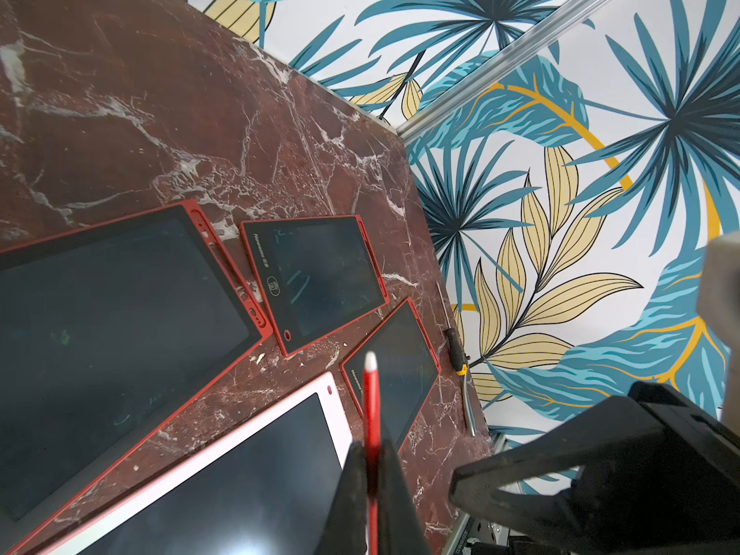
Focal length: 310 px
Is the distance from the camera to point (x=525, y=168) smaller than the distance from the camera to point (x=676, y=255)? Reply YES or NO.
NO
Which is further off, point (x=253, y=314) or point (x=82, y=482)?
point (x=253, y=314)
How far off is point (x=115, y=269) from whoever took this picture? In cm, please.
about 23.3cm
